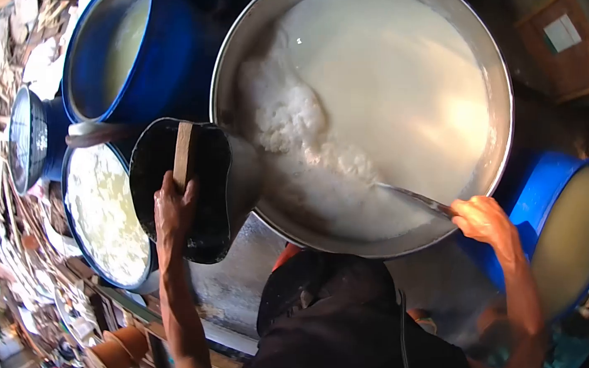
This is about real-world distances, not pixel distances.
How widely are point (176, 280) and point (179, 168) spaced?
20.3 cm

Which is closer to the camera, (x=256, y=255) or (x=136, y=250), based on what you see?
(x=136, y=250)

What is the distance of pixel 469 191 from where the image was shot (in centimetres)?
62.7

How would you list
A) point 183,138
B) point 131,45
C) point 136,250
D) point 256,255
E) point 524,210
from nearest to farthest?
point 183,138
point 524,210
point 136,250
point 131,45
point 256,255

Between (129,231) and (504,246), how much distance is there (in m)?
0.935

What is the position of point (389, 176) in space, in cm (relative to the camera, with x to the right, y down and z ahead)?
(26.5, -1.7, 67.2)

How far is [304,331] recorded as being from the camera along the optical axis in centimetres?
32.8

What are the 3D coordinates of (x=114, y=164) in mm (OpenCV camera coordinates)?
(-548, -47, 628)

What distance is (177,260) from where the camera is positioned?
1.337 ft

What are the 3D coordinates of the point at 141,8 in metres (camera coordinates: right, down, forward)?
(-0.627, -0.694, 0.702)

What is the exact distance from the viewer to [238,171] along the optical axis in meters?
0.458

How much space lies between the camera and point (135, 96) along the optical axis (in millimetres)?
601

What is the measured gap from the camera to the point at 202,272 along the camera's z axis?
1671 millimetres

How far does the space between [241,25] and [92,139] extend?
1.773 feet

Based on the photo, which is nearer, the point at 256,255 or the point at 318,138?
the point at 318,138

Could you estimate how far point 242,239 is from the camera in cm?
157.2

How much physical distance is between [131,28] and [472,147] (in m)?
1.312

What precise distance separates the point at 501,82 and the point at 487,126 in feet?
0.507

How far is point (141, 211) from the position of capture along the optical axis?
1.574ft

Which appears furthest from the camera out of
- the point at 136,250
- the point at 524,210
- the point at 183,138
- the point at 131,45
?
the point at 131,45

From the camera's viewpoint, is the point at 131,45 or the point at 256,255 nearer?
the point at 131,45

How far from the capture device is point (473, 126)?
23.54 inches

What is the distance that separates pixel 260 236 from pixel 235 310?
0.682 m
